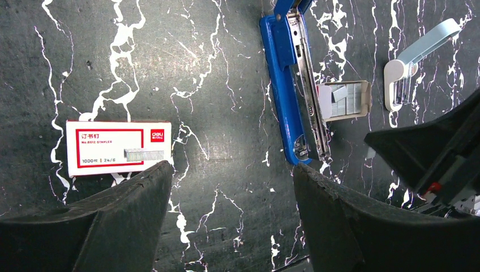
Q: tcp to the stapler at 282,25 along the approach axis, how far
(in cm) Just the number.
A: 12.6
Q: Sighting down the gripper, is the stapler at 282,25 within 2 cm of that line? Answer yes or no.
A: no
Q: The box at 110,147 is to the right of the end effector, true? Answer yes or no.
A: no
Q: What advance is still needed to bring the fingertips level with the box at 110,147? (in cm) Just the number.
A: 2.3
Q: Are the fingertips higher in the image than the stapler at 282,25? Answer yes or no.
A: no
